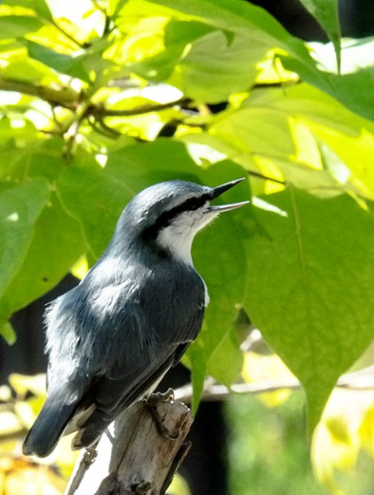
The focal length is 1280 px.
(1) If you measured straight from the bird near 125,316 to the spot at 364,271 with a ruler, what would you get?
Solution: 3 inches
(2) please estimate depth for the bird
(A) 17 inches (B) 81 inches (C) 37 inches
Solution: A
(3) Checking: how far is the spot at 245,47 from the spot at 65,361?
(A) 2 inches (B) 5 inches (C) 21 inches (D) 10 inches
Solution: B
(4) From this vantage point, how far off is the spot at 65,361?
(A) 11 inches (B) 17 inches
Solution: B
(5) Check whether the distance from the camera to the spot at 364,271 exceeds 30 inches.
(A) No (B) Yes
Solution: A
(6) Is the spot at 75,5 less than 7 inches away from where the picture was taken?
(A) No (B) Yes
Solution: A
